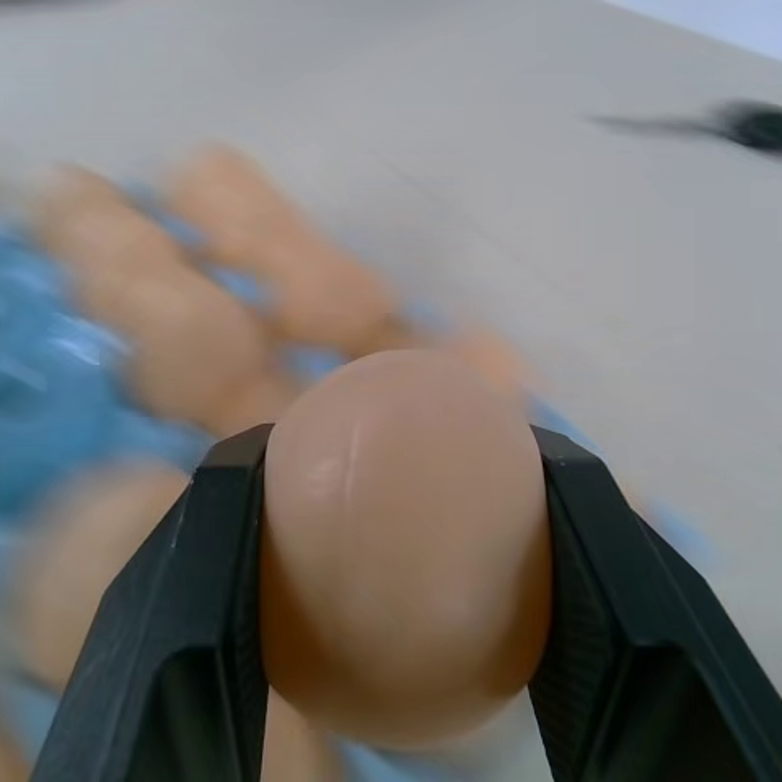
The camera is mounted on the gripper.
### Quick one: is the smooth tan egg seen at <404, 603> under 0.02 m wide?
No

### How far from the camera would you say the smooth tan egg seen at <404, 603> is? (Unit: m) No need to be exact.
0.06 m or so.

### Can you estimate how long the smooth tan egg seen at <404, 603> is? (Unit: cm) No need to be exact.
Looks like 5 cm.

